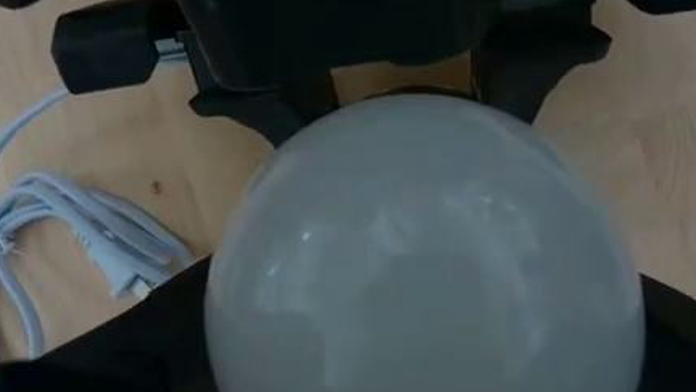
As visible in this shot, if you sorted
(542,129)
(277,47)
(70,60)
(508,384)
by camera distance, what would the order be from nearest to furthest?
(508,384) < (277,47) < (70,60) < (542,129)

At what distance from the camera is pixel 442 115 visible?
6.9 cm

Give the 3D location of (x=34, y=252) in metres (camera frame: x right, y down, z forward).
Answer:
(-0.152, 0.027, 0.256)

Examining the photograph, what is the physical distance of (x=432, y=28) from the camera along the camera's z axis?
0.265 feet

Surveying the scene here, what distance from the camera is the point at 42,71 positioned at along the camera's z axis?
252 mm

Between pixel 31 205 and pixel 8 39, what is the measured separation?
0.087 metres

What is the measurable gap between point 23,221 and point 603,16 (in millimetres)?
264

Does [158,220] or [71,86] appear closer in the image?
[71,86]

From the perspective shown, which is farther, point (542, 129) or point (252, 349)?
point (542, 129)

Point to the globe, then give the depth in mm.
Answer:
[424, 275], 62 mm

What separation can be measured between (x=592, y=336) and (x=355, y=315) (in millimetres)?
29

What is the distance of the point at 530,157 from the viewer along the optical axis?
6.7 centimetres

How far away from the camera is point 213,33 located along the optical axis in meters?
0.083

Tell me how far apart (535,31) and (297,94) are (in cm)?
6.6

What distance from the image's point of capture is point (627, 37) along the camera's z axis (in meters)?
0.189

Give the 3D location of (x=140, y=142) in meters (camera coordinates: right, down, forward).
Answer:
(-0.095, -0.025, 0.240)

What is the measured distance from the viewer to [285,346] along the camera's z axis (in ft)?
0.213

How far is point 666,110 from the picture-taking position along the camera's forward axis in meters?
0.188
